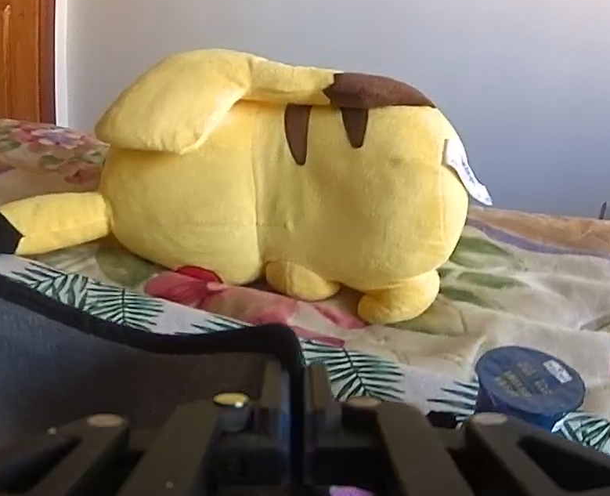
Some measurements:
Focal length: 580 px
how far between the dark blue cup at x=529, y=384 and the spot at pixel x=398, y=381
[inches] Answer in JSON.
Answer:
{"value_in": 4.6}
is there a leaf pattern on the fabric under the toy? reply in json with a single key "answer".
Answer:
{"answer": "yes"}
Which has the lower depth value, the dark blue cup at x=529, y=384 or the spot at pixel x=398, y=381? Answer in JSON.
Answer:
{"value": "dark blue cup at x=529, y=384"}
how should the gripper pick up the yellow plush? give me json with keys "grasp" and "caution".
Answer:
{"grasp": "pinch a narrow part such as the tail or an ear and lift slowly", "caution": "it's soft and bulky, so it may sag or swing, and avoid pulling on the white tag"}
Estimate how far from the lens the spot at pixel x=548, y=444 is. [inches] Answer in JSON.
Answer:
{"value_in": 3.0}
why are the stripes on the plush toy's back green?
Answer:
they aren't green, the stripes on the plush toy are brown.
